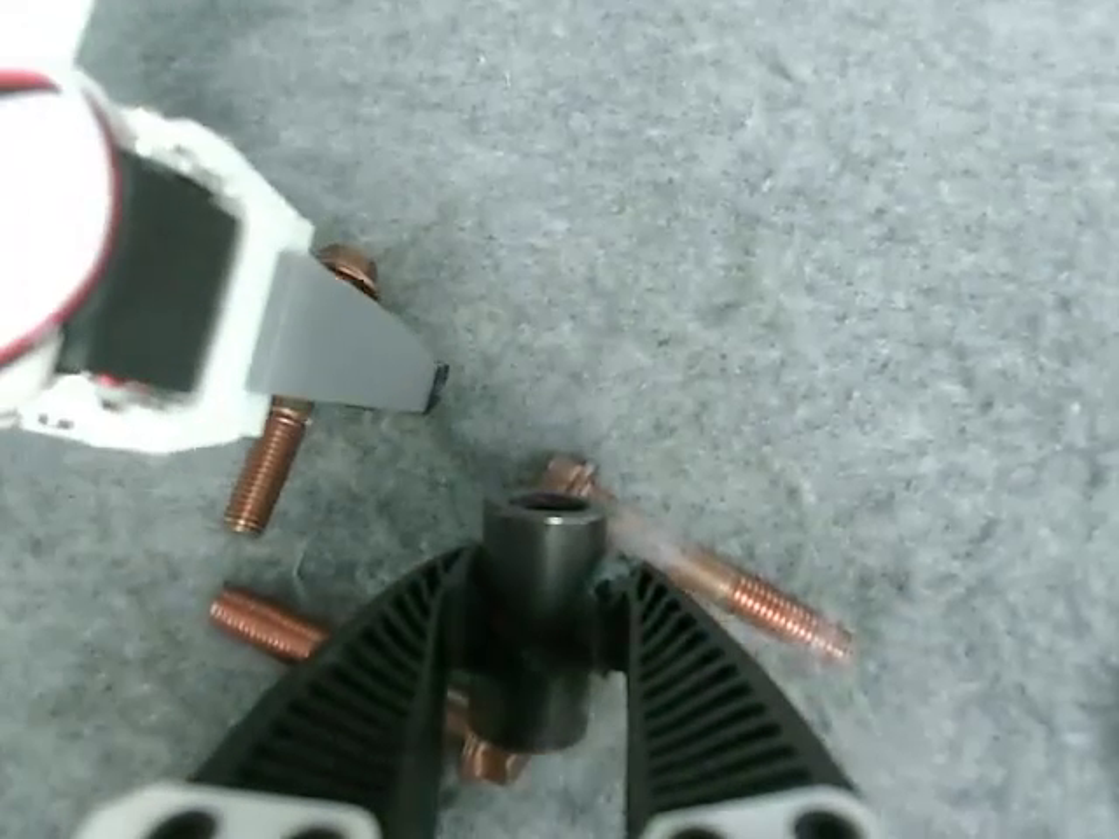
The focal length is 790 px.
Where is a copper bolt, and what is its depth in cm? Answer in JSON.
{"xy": [701, 572], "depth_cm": 16.3}
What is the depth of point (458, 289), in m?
0.202
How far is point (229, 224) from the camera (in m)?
0.113
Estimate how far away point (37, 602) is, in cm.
16.7
